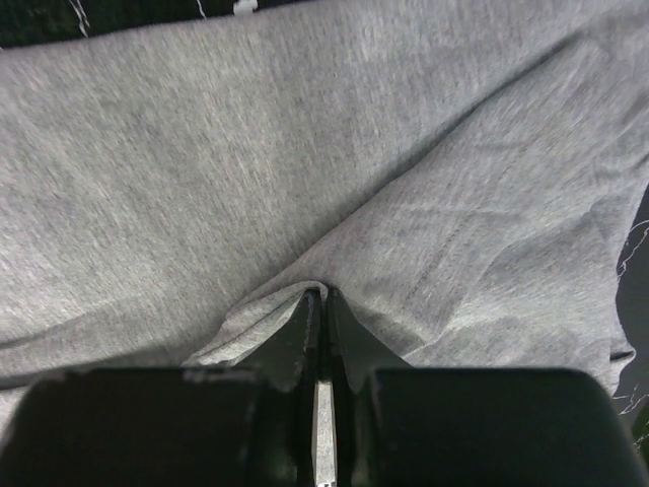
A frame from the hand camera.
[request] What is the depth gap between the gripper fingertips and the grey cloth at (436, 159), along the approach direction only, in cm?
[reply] Measured along the approach axis, the fingertips are short of the grey cloth at (436, 159) by 3.5cm.
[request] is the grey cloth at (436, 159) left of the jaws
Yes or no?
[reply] No
